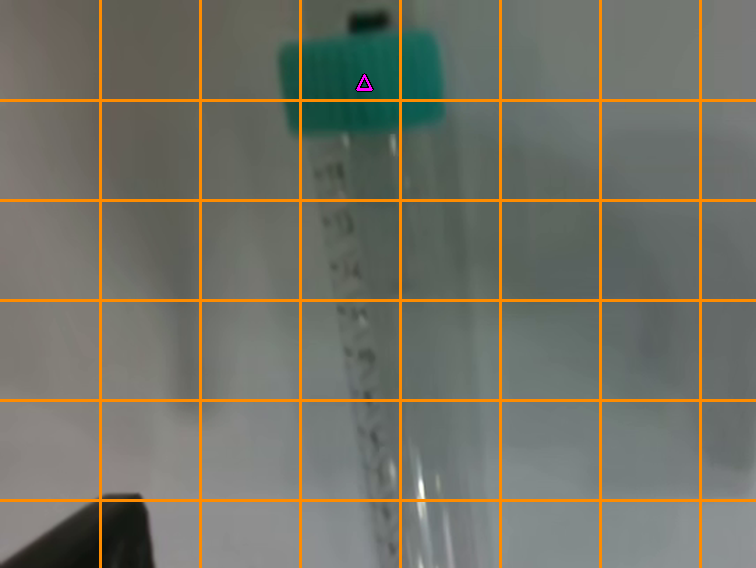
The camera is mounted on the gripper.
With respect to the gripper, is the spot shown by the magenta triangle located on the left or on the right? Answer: Left.
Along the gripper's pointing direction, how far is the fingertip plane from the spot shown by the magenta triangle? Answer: 0.021 m.
